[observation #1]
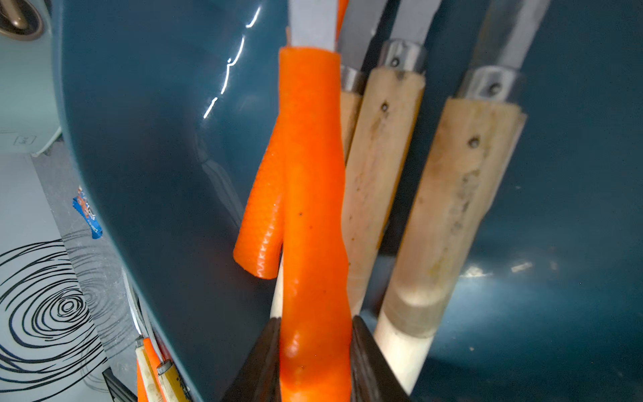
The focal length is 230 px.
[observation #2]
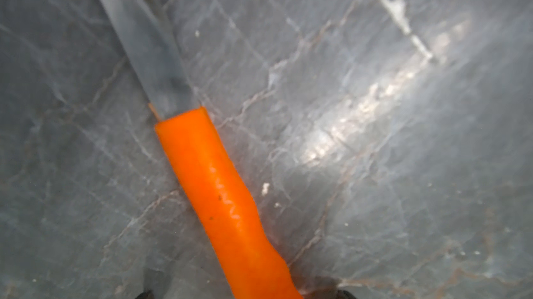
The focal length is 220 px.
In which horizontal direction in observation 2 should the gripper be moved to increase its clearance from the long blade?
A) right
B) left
A
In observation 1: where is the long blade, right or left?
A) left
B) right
B
